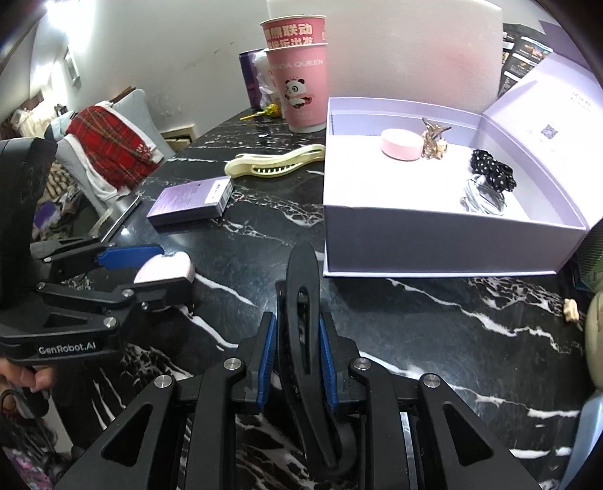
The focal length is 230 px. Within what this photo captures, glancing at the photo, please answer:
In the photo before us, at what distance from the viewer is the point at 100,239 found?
214mm

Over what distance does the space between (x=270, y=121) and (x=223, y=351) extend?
377mm

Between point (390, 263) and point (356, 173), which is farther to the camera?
point (356, 173)

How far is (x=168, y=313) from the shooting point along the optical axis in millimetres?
148

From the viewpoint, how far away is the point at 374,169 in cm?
21.6

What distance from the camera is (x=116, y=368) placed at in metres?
0.121

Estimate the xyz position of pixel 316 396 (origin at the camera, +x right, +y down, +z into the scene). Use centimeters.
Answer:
(0.9, 6.5, 9.5)

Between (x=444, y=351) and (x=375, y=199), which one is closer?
(x=444, y=351)

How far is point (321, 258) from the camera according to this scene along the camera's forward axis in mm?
161

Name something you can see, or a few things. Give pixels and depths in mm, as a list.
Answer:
- black hair clip (301, 301): 113 mm
- open lilac box (432, 241): 113 mm

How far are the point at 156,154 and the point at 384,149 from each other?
0.871m

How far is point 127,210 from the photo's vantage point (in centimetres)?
24.2

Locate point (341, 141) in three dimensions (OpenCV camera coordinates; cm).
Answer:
(5.6, -14.6, 26.3)

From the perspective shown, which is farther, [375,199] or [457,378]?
[375,199]

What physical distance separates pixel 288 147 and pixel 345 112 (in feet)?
0.289

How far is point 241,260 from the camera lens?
0.170 meters

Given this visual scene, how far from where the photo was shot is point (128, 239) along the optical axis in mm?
213

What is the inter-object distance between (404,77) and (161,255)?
355 mm
